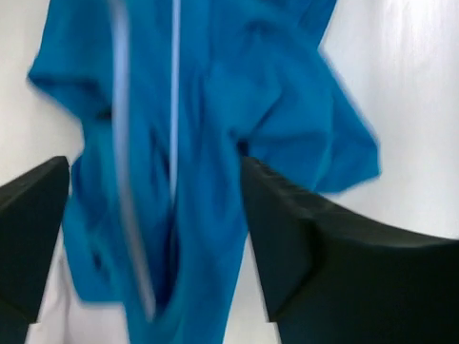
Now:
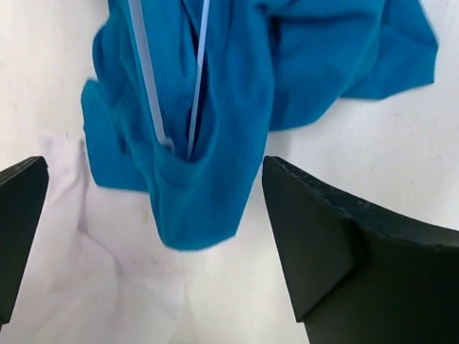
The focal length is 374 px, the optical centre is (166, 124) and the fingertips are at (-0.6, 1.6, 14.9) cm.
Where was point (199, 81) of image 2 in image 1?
[173, 208]
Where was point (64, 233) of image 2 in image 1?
out of view
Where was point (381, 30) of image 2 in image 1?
[332, 140]
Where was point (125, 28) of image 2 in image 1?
[99, 157]
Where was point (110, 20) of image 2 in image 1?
[87, 150]
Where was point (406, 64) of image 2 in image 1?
[355, 162]
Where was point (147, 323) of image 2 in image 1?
out of view
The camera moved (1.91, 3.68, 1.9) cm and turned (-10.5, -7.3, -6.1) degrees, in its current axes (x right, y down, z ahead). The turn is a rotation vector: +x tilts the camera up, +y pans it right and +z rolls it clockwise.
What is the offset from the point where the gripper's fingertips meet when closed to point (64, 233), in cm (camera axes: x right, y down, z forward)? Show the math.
In image 1: out of view, so can't triangulate
Depth ≈ 37.4 cm
Right of the camera = (x - centre x) × depth / focal length = (64 - 166) × 37.4 / 374 = -10.2 cm
Down from the camera = (y - centre y) × depth / focal length = (233 - 124) × 37.4 / 374 = 10.9 cm
Offset = (right, down, depth) - fingertips = (-10.2, 10.9, 37.4) - (-0.6, 1.6, 14.9) = (-9.6, 9.3, 22.5) cm
If I closed now, would that point be between the fingertips? no
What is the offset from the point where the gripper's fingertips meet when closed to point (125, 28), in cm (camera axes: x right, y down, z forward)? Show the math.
In image 1: (99, 157)
Lens distortion: small
Corrected for the turn = (99, 157) rotated by (10.5, 7.3, 6.1) degrees = (148, 84)
Disparity in y = 84 - 28 = 56 px
Pixels from centre = 84 - 124 = -40 px
Depth = (focal length × move down - pixels from centre × move ahead) / disparity = (374 × 3.68 - (-40) × 1.9) / 56 = (1376.32 - (-76)) / 56 = 1452.32 / 56 = 25.9 cm
Right of the camera = (x - centre x) × depth / focal length = (125 - 166) × 25.9 / 374 = -2.8 cm
Down from the camera = (y - centre y) × depth / focal length = (28 - 124) × 25.9 / 374 = -6.6 cm
Offset = (right, down, depth) - fingertips = (-2.8, -6.6, 25.9) - (-0.6, 1.6, 14.9) = (-2.2, -8.2, 11.0) cm
If I closed now, would that point be between the fingertips? no
